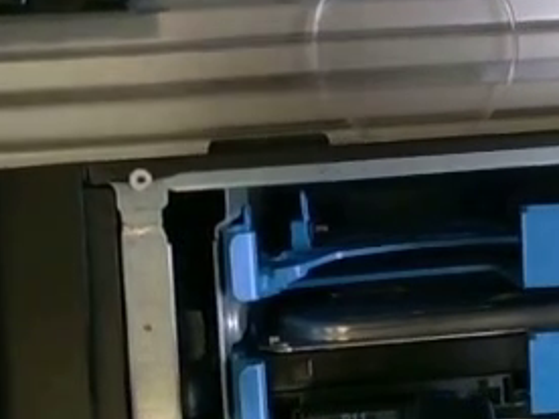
From where the picture was taken, the point at x=171, y=294 is about 19.1 centimetres away.
The point at x=171, y=294 and the point at x=242, y=7 sit about 20.2 centimetres from each other.
Looking through the camera, the point at x=476, y=203 is about 23.7 centimetres away.
The image puts the point at x=215, y=282 at a depth of 20.4 centimetres.
The image puts the point at x=288, y=13 at a depth of 35.8 centimetres.
